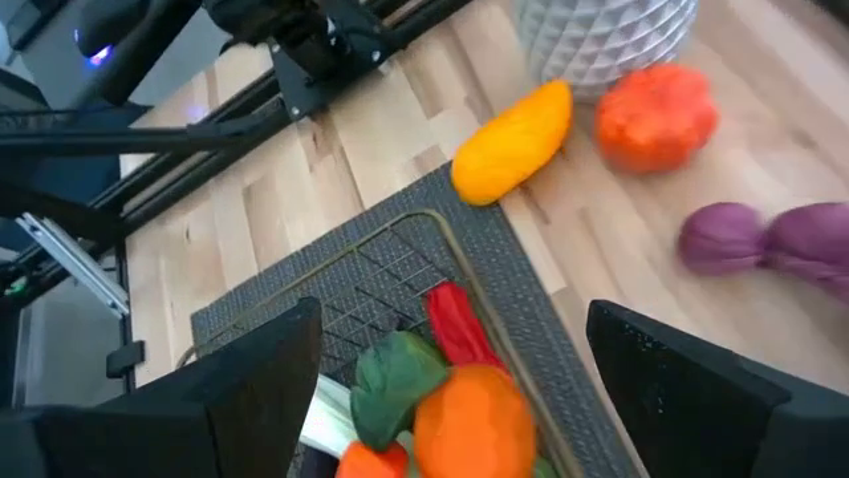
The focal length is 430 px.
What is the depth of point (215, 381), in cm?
6.4
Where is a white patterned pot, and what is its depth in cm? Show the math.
Position in the image: (590, 39)
Edges: (525, 50), (677, 50)
Size in the image = 677 - 525 = 152 px
True size ~ 10.5 cm
Depth = focal length * true size / size in the image = 430 * 10.5 / 152 = 29.7 cm
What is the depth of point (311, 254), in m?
0.436
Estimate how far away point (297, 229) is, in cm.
45.4
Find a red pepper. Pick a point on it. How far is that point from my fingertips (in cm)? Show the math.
Where the fingertips would meet: at (460, 315), depth ~ 10.9 cm
Red pepper: at (458, 331), depth ~ 31.0 cm
Forward = object depth - fingertip depth = 31.0 - 10.9 = 20.1 cm
Right of the fingertips ~ 1.8 cm
Down from the fingertips ~ 4.6 cm
Distance = sqrt(forward**2 + right**2 + down**2) = sqrt(20.1**2 + 1.8**2 + 4.6**2) = 20.7 cm
